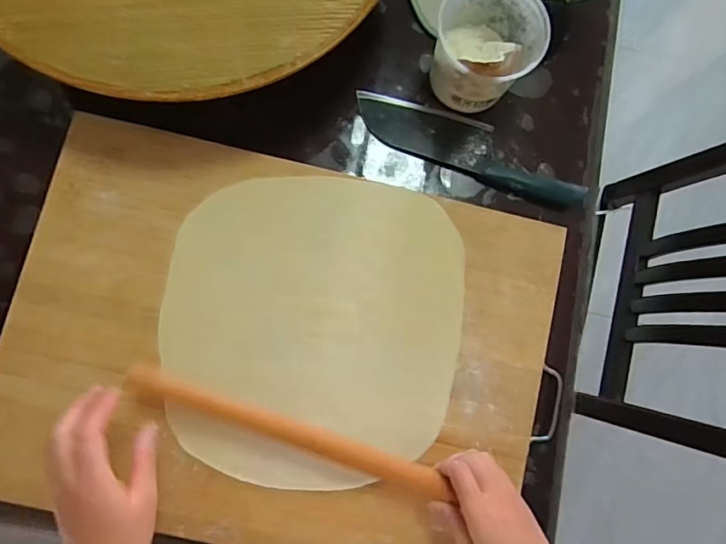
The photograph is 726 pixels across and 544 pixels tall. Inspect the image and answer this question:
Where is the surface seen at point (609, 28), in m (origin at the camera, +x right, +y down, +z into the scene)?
(0.317, -0.314, 0.638)

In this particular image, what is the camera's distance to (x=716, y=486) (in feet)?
4.886

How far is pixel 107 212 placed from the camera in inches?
21.06

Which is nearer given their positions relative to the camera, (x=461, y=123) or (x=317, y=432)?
(x=317, y=432)

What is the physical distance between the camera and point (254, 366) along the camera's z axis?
52.5 centimetres

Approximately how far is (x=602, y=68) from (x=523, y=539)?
55.6 cm

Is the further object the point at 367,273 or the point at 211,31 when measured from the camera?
the point at 367,273

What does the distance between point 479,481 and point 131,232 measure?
0.435 meters

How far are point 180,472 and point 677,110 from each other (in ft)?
5.862

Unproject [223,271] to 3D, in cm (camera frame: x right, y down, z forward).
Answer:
(-15.0, 0.0, 53.6)

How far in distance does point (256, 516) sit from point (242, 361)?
16.2cm

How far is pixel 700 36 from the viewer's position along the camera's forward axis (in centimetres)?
168.9

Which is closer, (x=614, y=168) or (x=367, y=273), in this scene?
(x=367, y=273)

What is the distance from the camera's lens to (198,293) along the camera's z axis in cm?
53.1

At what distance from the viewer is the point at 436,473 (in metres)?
0.482

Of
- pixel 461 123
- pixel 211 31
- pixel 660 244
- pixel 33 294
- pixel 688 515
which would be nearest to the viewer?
pixel 211 31

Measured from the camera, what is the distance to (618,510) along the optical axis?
64.12 inches

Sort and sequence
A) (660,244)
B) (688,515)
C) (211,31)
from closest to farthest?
(211,31) < (660,244) < (688,515)

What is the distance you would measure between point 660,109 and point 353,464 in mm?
1669

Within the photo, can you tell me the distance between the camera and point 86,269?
1.722ft

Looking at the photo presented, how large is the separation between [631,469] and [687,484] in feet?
0.520

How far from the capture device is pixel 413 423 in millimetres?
534

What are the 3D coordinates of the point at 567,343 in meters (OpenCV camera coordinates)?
(0.239, 0.084, 0.582)
